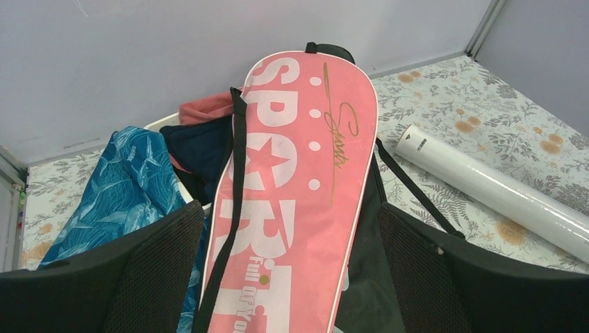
Robot, is the pink bag located at (299, 180) under 17cm from your finger tips?

no

